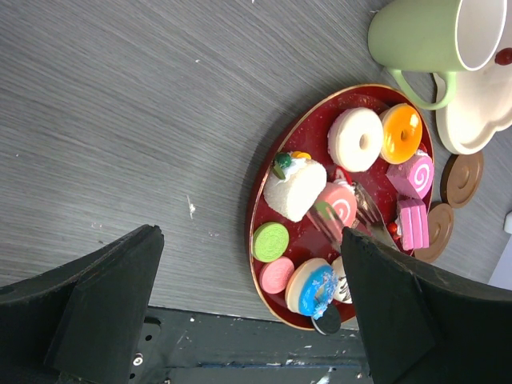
**Question:** If the two objects switched spots, which would shift right in the camera's view, the white donut at [356, 134] or the pale green mug at [443, 38]?
[1] the pale green mug [2] the white donut
**Answer:** [2] the white donut

**Question:** Along the camera's left-right direction, which way would the pale green mug at [443, 38] have to move to get closer to the white donut at [356, 134]: right or left?
[1] left [2] right
**Answer:** [1] left

**Question:** If this photo were flipped left to right, would the blue donut at [314, 303] appear to the left or right of the orange donut at [402, 126]?
[1] left [2] right
**Answer:** [2] right

**Question:** Treating the image as a 2D array with row 0 at the bottom, is the pale green mug at [443, 38] in a higher-numbered row than the blue donut at [314, 303]?
[1] yes [2] no
**Answer:** [1] yes

**Question:** If a flashlight at the blue donut at [314, 303] were aimed straight at the orange donut at [402, 126], which way across the photo would its beam point, right or left?
[1] left [2] right
**Answer:** [2] right

